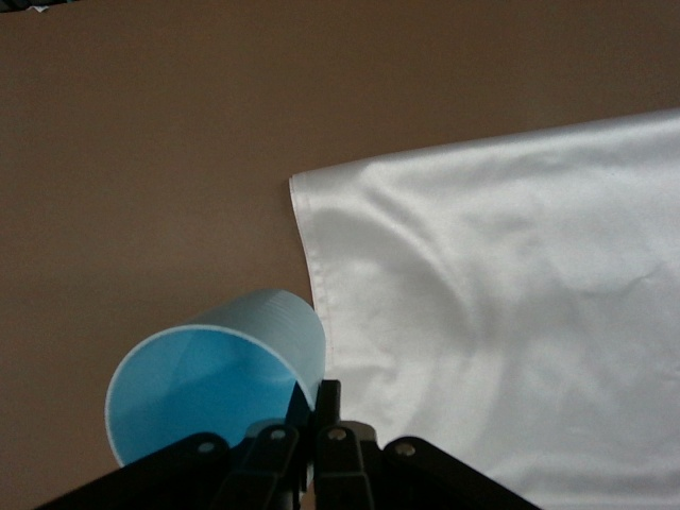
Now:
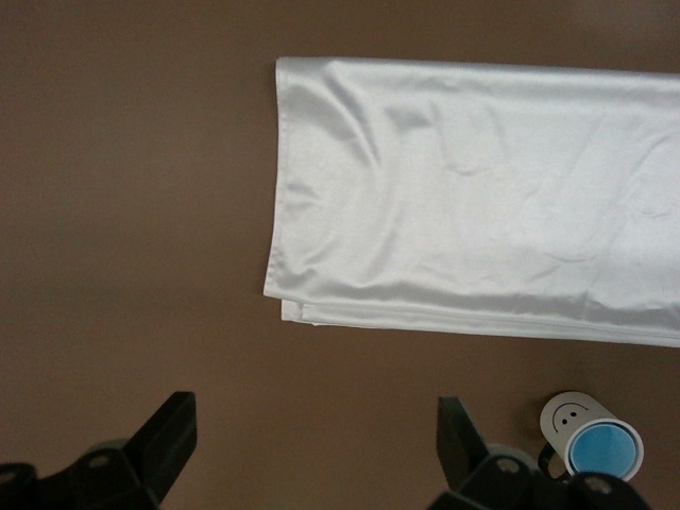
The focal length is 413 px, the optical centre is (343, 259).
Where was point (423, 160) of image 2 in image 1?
[533, 278]
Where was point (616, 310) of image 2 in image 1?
out of view
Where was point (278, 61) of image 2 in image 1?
[292, 180]
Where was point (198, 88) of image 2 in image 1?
[188, 237]
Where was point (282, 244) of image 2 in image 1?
hidden
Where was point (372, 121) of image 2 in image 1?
[444, 237]
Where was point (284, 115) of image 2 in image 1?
[313, 252]
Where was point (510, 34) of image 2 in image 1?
[629, 68]
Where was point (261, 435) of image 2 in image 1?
out of view
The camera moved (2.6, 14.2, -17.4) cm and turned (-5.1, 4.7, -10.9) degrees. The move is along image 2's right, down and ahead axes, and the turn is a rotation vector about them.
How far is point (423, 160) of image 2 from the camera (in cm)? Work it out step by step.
In image 1: (533, 278)
Lens distortion: small
Corrected for the turn = (533, 278) rotated by (5.1, -4.7, 10.9) degrees = (490, 273)
Disparity in y = 273 - 160 = 113 px
Pixels from centre = 273 - 259 = 14 px
Depth = (focal length * move down - pixels from centre * move ahead) / disparity = (413 * 14.2 - 14 * (-17.4)) / 113 = (5864.6 - (-243.6)) / 113 = 6108.2 / 113 = 54.1 cm
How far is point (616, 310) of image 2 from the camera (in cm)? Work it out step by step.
In image 1: out of view, so can't triangulate
Depth by eye ≈ 55.2 cm
